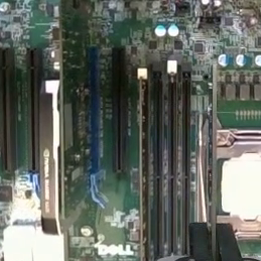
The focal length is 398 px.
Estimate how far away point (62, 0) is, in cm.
21.8
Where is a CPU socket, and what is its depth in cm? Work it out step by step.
Location: (254, 182)
Opposite edges: (252, 129), (259, 240)
Span in pixels = √((259 - 252)² + (240 - 129)²) = 111 px
True span ≈ 8.2 cm
Distance from the camera = focal length × true span / span in pixels = 398 × 8.2 / 111 = 29.4 cm
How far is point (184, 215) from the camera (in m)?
0.293
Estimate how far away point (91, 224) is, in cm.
29.6
